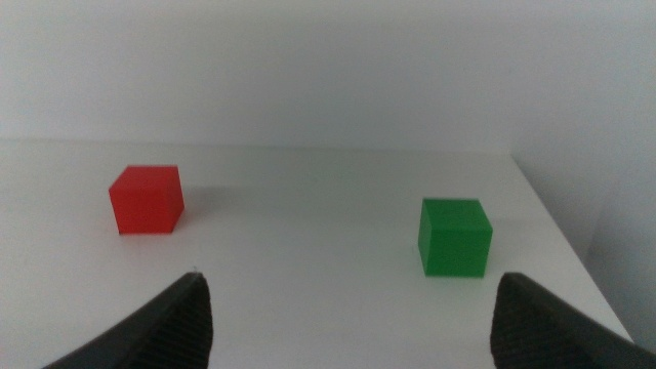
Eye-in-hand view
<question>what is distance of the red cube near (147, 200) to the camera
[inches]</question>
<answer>17.1in.</answer>
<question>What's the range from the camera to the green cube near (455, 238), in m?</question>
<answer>0.375m.</answer>
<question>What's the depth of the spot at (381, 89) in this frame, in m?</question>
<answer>0.599m.</answer>
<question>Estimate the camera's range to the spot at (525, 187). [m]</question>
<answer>0.547m.</answer>
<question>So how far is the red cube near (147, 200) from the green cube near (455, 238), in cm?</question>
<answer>27.9cm.</answer>
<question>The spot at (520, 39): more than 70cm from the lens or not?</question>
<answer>Nope.</answer>
